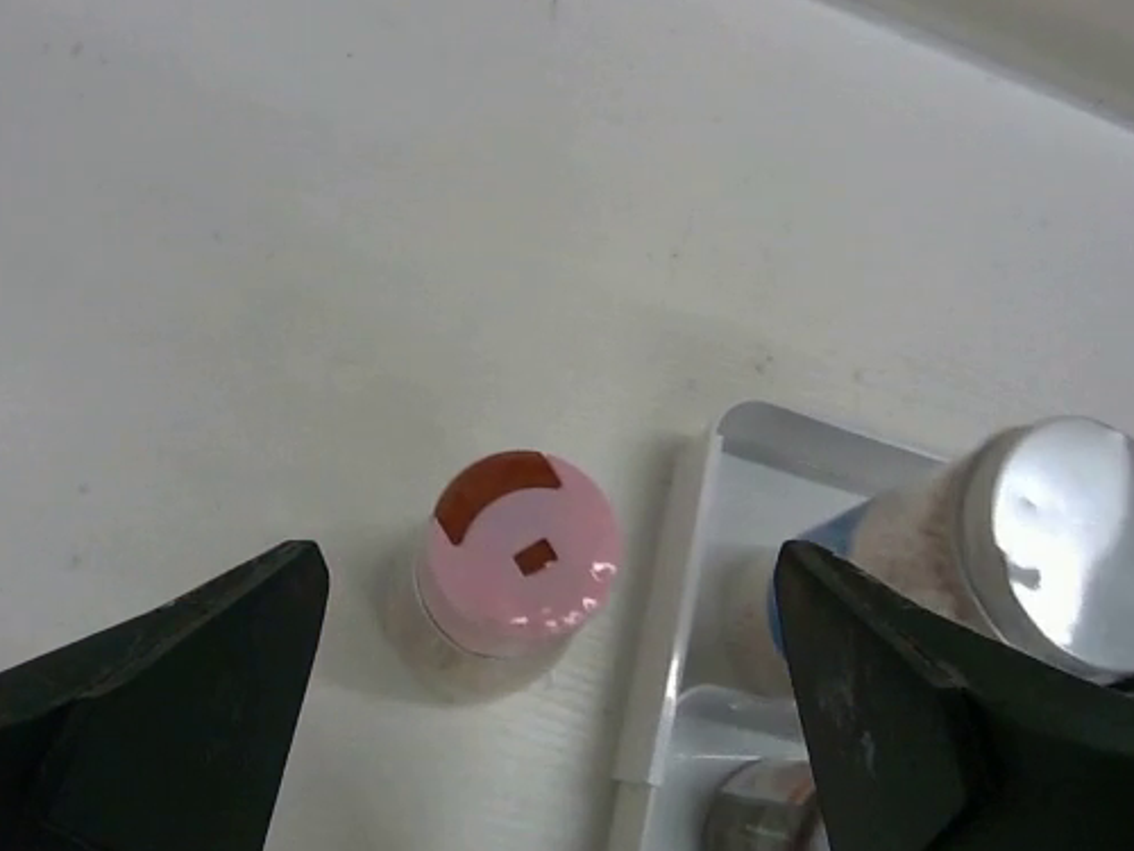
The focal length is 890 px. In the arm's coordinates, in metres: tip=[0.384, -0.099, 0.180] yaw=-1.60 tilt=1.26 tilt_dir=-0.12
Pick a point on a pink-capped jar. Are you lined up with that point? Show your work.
Pink-capped jar: pixel (513, 563)
Spot straight below the gripper: (490, 627)
Gap right in the picture ≈ 0.005 m
Gap up in the picture ≈ 0.015 m
Picture right, in the arm's axes = (cos(yaw), sin(yaw)) = (cos(-1.60), sin(-1.60)) = (-0.029, -1.000)
Picture up, in the arm's axes = (-sin(yaw), cos(yaw)) = (1.000, -0.029)
Move = gap right × picture right + gap up × picture up = 0.005 × (-0.029, -1.000) + 0.015 × (1.000, -0.029) = (0.015, -0.005) m
New position = tip + move = (0.384, -0.099) + (0.015, -0.005) = (0.399, -0.104) m
Distance to move = √(0.015² + (-0.005)²) = 0.016 m
Lined up (within 0.02 m)? 0.016 < 0.02, so yes
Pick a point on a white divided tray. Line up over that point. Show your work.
White divided tray: pixel (769, 473)
Spot straight below the gripper: (490, 627)
Gap right in the picture ≈ 0.125 m
Gap up in the picture ≈ 0.085 m
Picture right, in the arm's axes = (cos(yaw), sin(yaw)) = (cos(-1.60), sin(-1.60)) = (-0.029, -1.000)
Picture up, in the arm's axes = (-sin(yaw), cos(yaw)) = (1.000, -0.029)
Move = gap right × picture right + gap up × picture up = 0.125 × (-0.029, -1.000) + 0.085 × (1.000, -0.029) = (0.081, -0.127) m
New position = tip + move = (0.384, -0.099) + (0.081, -0.127) = (0.465, -0.226) m
Distance to move = √(0.081² + (-0.127)²) = 0.151 m
Lined up already (within 0.02 m)? 0.151 ≥ 0.02, so no
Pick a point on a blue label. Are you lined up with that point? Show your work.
Blue label: pixel (847, 529)
Spot straight below the gripper: (490, 627)
Gap right in the picture ≈ 0.102 m
Gap up in the picture ≈ 0.034 m
Picture right, in the arm's axes = (cos(yaw), sin(yaw)) = (cos(-1.60), sin(-1.60)) = (-0.029, -1.000)
Picture up, in the arm's axes = (-sin(yaw), cos(yaw)) = (1.000, -0.029)
Move = gap right × picture right + gap up × picture up = 0.102 × (-0.029, -1.000) + 0.034 × (1.000, -0.029) = (0.031, -0.103) m
New position = tip + move = (0.384, -0.099) + (0.031, -0.103) = (0.415, -0.202) m
Distance to move = √(0.031² + (-0.103)²) = 0.108 m
Lined up (within 0.02 m)? 0.108 ≥ 0.02, so no
